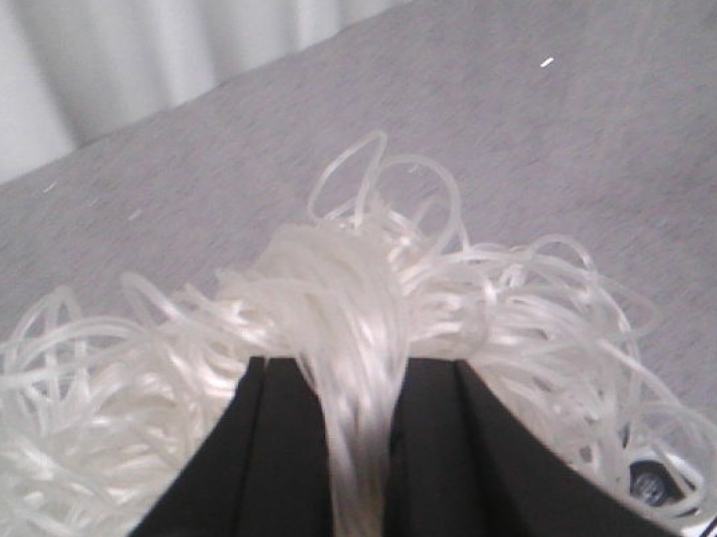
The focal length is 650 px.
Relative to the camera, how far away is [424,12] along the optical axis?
25.97 inches

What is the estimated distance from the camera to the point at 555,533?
0.069 metres

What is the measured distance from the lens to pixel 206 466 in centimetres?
8.4

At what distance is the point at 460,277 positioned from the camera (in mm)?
169

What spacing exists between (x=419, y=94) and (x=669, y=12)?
279 millimetres

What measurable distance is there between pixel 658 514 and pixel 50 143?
482 millimetres

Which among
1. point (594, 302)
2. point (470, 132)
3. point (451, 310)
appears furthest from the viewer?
point (470, 132)

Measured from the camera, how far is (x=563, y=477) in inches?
3.20

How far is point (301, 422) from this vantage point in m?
0.095

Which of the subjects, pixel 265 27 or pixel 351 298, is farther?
pixel 265 27

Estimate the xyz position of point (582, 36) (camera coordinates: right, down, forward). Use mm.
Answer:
(212, -219, 619)

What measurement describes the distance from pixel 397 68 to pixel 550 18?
17.2 cm

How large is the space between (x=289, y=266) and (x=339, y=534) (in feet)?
0.172

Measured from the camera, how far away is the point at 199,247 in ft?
1.514

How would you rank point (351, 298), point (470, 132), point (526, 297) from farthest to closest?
point (470, 132) → point (526, 297) → point (351, 298)

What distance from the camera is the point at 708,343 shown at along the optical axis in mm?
396

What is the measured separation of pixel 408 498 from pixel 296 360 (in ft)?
0.124

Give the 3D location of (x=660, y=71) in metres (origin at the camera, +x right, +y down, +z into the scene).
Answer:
(0.266, -0.174, 0.579)

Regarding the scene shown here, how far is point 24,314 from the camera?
1.405ft

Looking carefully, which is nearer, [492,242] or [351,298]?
[351,298]

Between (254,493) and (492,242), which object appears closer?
(254,493)

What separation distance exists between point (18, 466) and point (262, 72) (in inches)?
17.12

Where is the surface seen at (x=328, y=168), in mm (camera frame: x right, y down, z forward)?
(-23, -77, 507)
